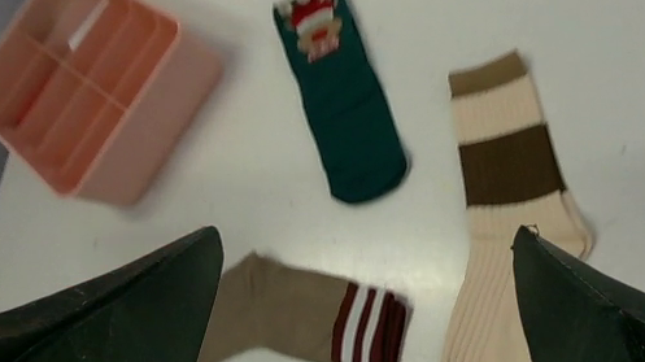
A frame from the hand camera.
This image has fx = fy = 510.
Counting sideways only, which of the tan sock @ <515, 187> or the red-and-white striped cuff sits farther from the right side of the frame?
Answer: The red-and-white striped cuff
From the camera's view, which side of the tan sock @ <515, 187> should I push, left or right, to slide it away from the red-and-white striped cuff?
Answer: Left
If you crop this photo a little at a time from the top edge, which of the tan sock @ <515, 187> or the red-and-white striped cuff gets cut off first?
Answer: The tan sock
